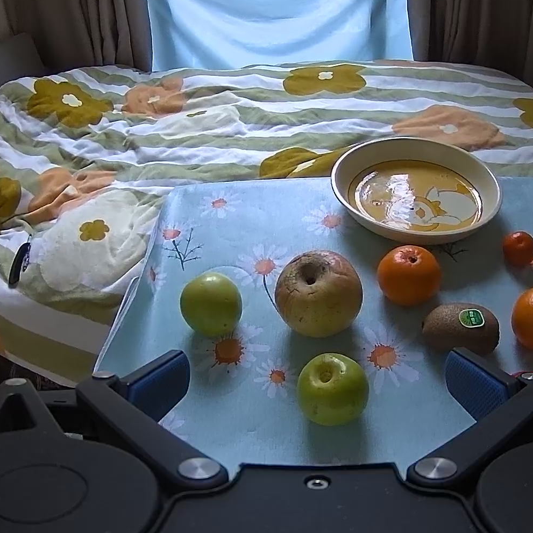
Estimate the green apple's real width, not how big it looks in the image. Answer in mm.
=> 50 mm
